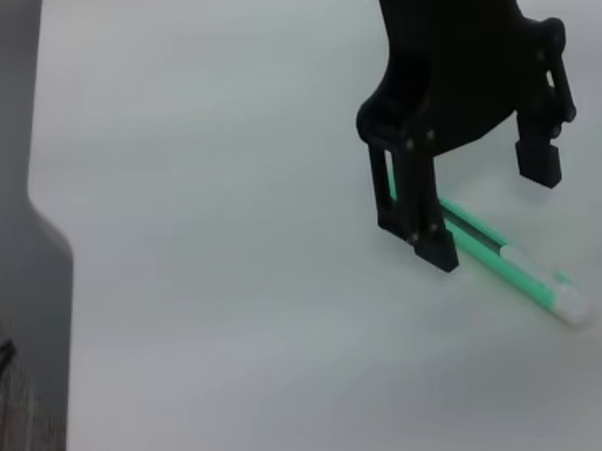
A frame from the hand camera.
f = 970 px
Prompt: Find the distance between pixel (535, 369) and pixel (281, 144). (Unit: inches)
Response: 7.6 in

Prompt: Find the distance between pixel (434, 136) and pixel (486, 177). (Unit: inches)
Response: 5.2 in

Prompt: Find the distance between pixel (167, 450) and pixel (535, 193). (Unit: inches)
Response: 8.3 in

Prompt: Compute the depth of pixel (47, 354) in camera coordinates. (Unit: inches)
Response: 47.0 in

